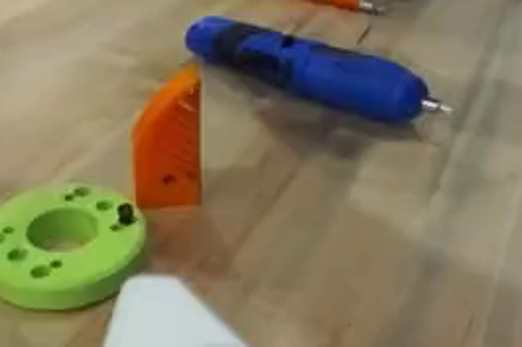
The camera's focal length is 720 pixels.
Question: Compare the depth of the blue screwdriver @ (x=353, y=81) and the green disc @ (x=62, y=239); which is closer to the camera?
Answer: green disc

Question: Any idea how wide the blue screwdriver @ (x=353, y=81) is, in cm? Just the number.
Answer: 4.3

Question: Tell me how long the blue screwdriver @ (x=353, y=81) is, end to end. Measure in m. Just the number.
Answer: 0.225

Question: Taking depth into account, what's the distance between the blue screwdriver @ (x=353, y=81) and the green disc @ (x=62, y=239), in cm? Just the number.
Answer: 24.4

